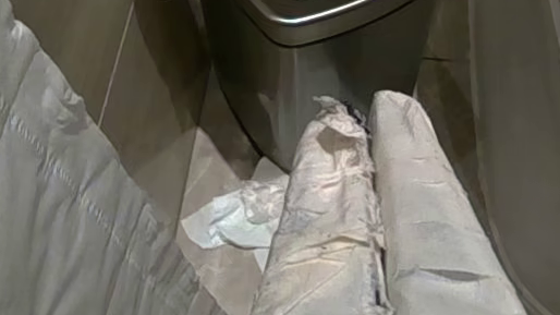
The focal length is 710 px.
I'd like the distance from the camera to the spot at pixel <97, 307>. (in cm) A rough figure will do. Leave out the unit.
26

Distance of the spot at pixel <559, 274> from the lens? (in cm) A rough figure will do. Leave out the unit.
62

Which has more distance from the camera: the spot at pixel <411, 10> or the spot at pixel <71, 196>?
spot at pixel <411, 10>

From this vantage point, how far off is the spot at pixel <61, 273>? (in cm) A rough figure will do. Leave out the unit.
23

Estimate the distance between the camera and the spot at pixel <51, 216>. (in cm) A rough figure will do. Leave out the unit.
22

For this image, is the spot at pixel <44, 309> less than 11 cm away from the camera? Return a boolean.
false

